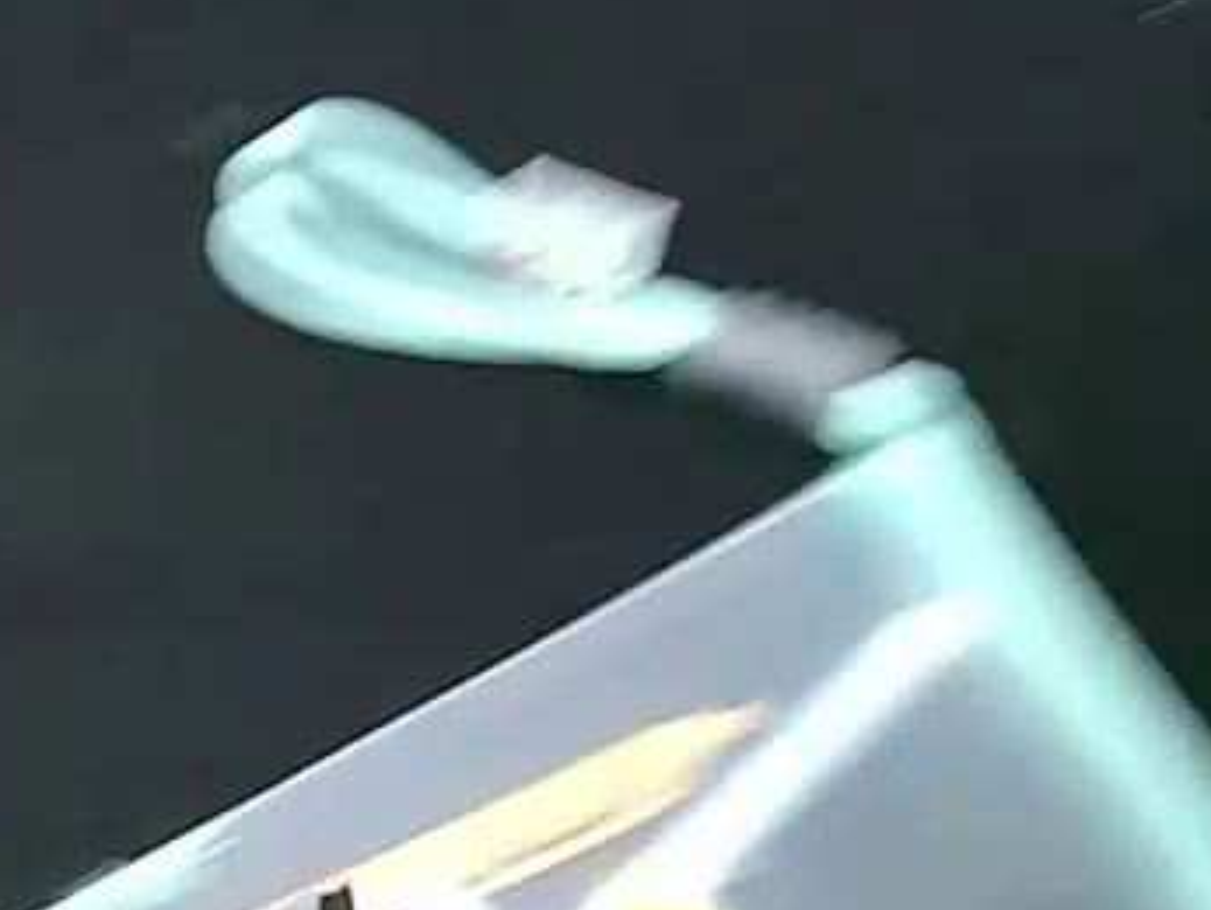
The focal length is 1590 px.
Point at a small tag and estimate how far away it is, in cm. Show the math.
Pixel: (586, 229)
Endpoints: (498, 203), (663, 261)
Span in the image = √((663 - 498)² + (261 - 203)²) = 175 px
Physical span ≈ 3.3 cm
Distance from the camera = focal length × physical span / span in the image = 1590 × 3.3 / 175 = 30.0 cm
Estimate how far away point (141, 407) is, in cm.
29.2
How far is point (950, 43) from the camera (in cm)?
31.2
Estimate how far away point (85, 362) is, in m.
0.294
